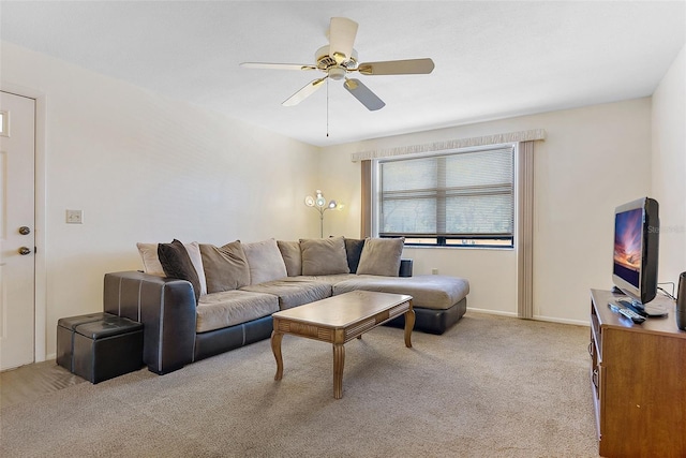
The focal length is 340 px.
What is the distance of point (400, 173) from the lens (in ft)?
17.0

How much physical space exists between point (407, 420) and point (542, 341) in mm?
2049

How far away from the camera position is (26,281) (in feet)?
8.77

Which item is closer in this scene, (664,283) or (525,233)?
(664,283)

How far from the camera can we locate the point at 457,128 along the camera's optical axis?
4.59 m

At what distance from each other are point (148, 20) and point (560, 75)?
3.28 metres

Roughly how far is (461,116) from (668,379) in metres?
3.37

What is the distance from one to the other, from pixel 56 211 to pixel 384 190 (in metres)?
3.93

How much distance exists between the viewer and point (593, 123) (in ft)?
12.3

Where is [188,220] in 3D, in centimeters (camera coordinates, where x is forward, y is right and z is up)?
(383, -172, 10)

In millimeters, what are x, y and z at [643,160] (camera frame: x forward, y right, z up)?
(3520, 3080, 703)

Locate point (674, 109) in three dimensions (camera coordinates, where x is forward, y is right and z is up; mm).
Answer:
(2701, 2608, 935)

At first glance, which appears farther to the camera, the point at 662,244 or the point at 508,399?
the point at 662,244

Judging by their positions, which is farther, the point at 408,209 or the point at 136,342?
the point at 408,209

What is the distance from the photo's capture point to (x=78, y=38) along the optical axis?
248cm

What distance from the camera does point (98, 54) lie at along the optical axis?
2.71 m

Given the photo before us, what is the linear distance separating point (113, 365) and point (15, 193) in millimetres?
1529

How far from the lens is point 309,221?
5.64m

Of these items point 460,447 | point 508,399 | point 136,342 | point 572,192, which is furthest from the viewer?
point 572,192

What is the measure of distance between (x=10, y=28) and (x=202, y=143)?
69.7 inches

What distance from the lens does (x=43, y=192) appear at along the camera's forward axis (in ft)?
8.97

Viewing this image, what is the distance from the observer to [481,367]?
2.61 m

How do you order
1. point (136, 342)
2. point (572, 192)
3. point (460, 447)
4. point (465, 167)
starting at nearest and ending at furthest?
point (460, 447), point (136, 342), point (572, 192), point (465, 167)
